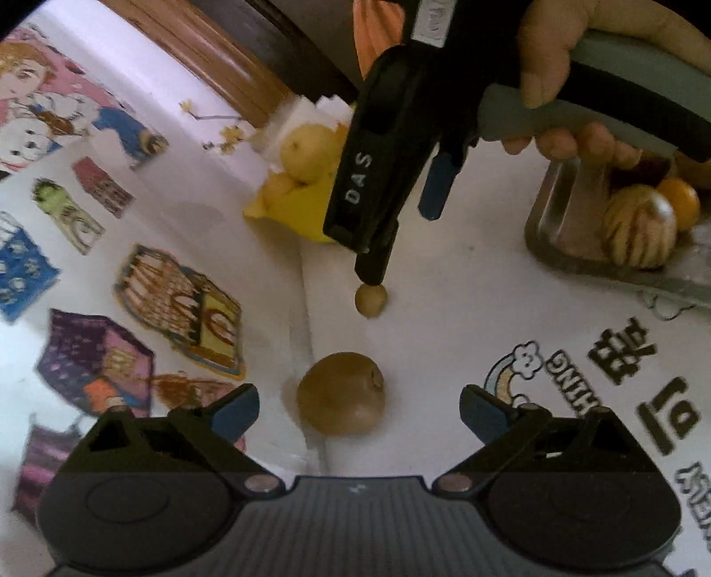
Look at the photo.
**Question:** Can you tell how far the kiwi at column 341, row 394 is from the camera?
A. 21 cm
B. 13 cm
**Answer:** A

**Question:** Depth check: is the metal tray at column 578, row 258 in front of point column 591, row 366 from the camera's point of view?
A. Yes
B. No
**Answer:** B

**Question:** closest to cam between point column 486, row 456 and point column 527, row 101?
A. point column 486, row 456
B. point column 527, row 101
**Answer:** A

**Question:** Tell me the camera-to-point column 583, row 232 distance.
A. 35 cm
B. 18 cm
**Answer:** B

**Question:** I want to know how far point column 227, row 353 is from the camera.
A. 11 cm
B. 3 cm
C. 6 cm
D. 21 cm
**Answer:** D

